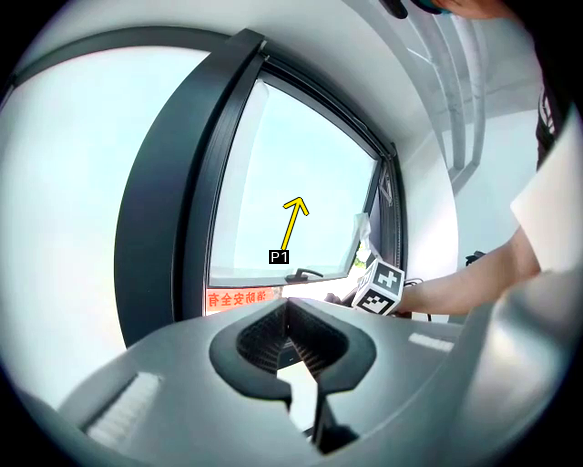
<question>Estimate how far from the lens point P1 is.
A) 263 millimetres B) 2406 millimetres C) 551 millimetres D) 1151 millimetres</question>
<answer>C</answer>
